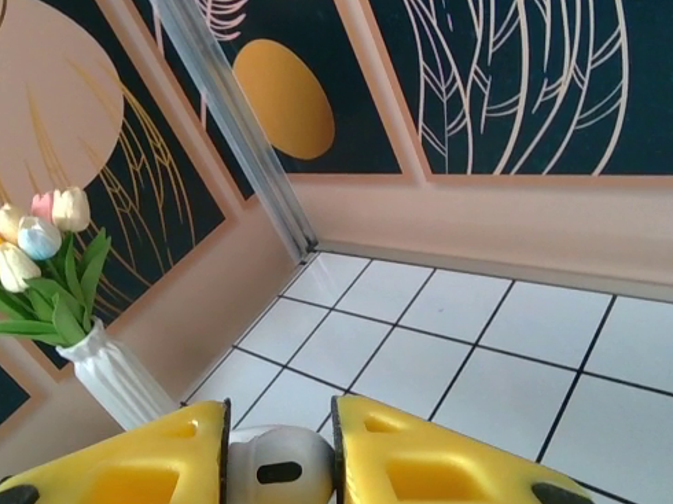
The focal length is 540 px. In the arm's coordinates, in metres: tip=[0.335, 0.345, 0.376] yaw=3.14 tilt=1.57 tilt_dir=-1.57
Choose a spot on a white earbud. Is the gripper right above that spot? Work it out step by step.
White earbud: pixel (278, 468)
Where the gripper would land: (282, 429)
Offset right in the image ≈ -0.001 m
Offset up in the image ≈ -0.009 m
Image right, in the arm's axes = (cos(yaw), sin(yaw)) = (cos(3.14), sin(3.14)) = (-1.000, 0.002)
Image up, in the arm's axes = (-sin(yaw), cos(yaw)) = (-0.002, -1.000)
Move = offset right × image right + offset up × image up = -0.001 × (-1.000, 0.002) + (-0.009) × (-0.002, -1.000) = (0.001, 0.009) m
New position = tip + move = (0.335, 0.345) + (0.001, 0.009) = (0.336, 0.354) m
Length of the move = √(0.001² + 0.009²) = 0.009 m
Lined up (within 0.02 m)? 0.009 < 0.02, so yes
